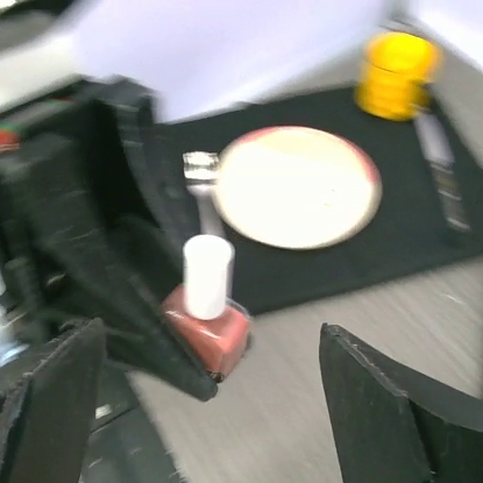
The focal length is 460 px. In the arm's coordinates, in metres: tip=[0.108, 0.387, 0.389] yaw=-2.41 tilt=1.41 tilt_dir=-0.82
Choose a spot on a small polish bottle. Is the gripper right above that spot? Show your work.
Small polish bottle: pixel (214, 326)
Where the gripper would land: (222, 376)
Error right in the picture ≈ -0.001 m
Error up in the picture ≈ 0.016 m
Picture right, in the arm's axes = (cos(yaw), sin(yaw)) = (cos(-2.41), sin(-2.41)) = (-0.744, -0.668)
Picture up, in the arm's axes = (-sin(yaw), cos(yaw)) = (0.668, -0.744)
Move = error right × picture right + error up × picture up = -0.001 × (-0.744, -0.668) + 0.016 × (0.668, -0.744) = (0.011, -0.011) m
New position = tip + move = (0.108, 0.387) + (0.011, -0.011) = (0.119, 0.376) m
Length of the move = √(0.011² + (-0.011)²) = 0.016 m
Lined up (within 0.02 m)? 0.016 < 0.02, so yes
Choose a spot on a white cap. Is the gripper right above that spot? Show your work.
White cap: pixel (207, 253)
Where the gripper would land: (222, 376)
Error right in the picture ≈ 0.001 m
Error up in the picture ≈ 0.028 m
Picture right, in the arm's axes = (cos(yaw), sin(yaw)) = (cos(-2.41), sin(-2.41)) = (-0.744, -0.668)
Picture up, in the arm's axes = (-sin(yaw), cos(yaw)) = (0.668, -0.744)
Move = error right × picture right + error up × picture up = 0.001 × (-0.744, -0.668) + 0.028 × (0.668, -0.744) = (0.018, -0.021) m
New position = tip + move = (0.108, 0.387) + (0.018, -0.021) = (0.126, 0.366) m
Length of the move = √(0.018² + (-0.021)²) = 0.028 m
Lined up (within 0.02 m)? 0.028 ≥ 0.02, so no
